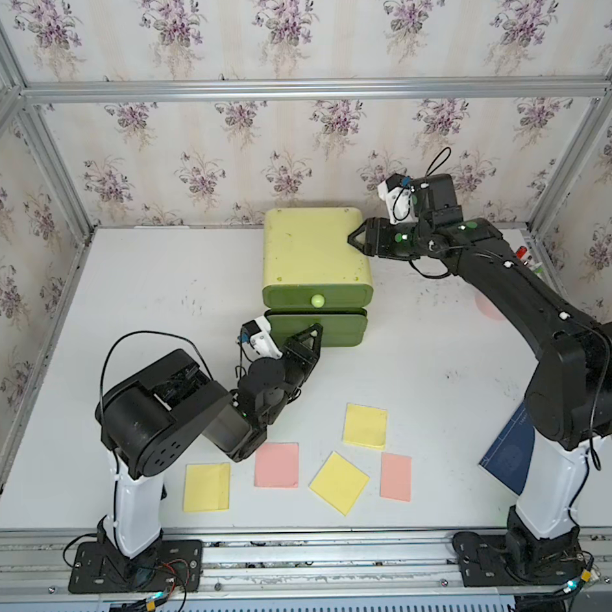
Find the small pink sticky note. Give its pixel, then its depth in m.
(396, 474), 0.851 m
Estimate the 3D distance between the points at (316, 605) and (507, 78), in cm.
102.8
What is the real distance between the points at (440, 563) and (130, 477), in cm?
54.2
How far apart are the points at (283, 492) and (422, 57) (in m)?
0.87
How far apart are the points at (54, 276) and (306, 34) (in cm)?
78.7
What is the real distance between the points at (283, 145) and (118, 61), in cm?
38.1
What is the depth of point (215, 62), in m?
0.95
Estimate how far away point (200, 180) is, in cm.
116.9
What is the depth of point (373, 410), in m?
0.92
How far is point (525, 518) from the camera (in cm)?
65.2
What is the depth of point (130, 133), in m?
1.06
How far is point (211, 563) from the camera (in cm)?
76.4
